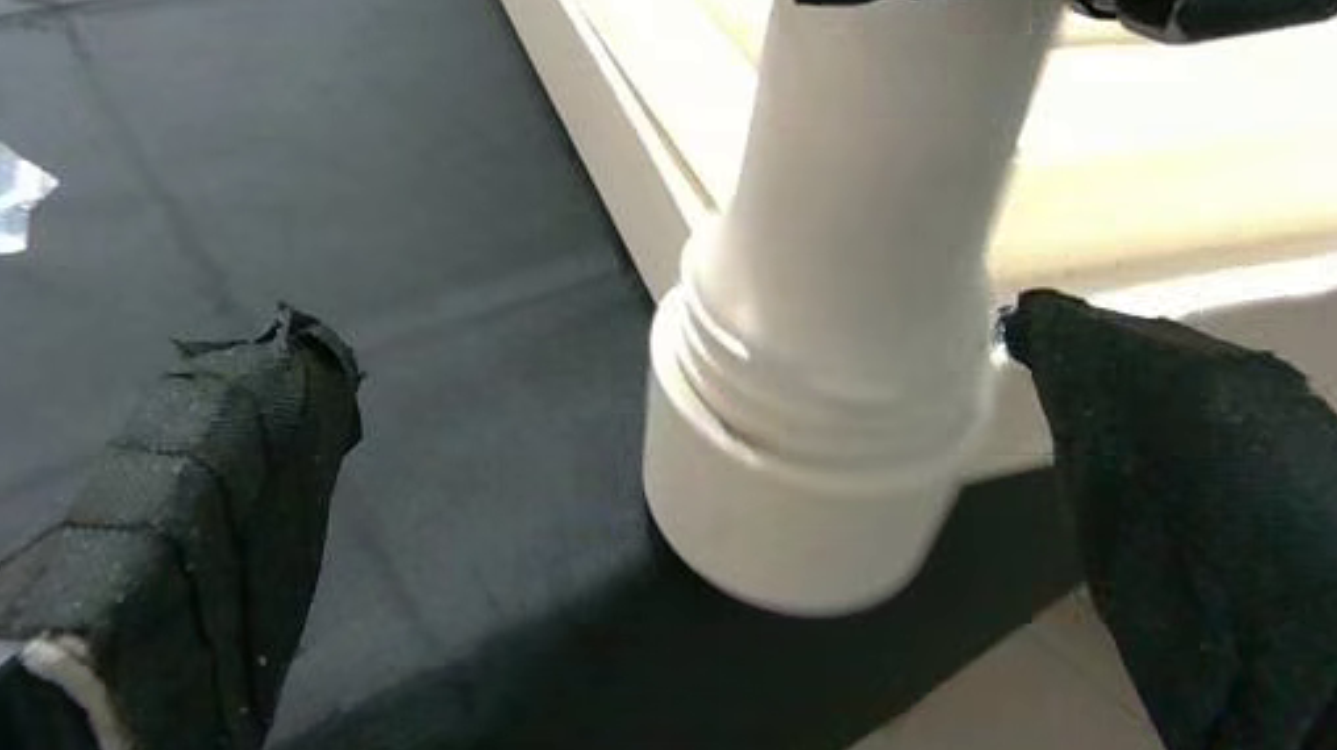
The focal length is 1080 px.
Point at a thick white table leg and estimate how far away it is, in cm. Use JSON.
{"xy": [825, 325], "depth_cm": 15.9}
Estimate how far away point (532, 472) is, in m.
0.214
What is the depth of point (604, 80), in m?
0.271
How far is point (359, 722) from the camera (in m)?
0.173
